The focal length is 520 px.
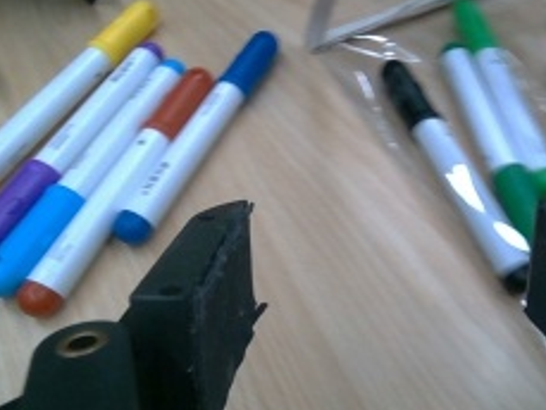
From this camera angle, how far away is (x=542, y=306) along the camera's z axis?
90 mm

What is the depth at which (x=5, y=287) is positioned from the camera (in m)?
0.204

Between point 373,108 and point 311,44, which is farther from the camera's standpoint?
point 311,44

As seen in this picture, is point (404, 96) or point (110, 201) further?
point (404, 96)

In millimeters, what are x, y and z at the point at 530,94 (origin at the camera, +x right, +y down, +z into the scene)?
(139, -60, 262)

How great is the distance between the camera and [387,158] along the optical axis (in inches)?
9.57

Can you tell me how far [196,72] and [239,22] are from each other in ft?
0.210

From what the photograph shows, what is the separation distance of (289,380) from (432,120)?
0.133 meters

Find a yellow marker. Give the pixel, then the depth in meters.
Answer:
(58,94), 0.258 meters

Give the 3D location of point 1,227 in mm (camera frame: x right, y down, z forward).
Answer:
(-104, 9, 216)

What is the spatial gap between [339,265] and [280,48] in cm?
13.9

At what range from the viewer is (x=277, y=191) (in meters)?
0.236

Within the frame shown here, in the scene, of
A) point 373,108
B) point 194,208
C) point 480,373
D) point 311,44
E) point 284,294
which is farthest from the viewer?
point 311,44

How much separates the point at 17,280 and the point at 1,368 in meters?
0.031

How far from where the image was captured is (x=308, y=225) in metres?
0.225

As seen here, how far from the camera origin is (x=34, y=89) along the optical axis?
281mm

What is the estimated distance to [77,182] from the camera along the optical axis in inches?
8.93

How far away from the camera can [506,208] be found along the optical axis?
8.23 inches
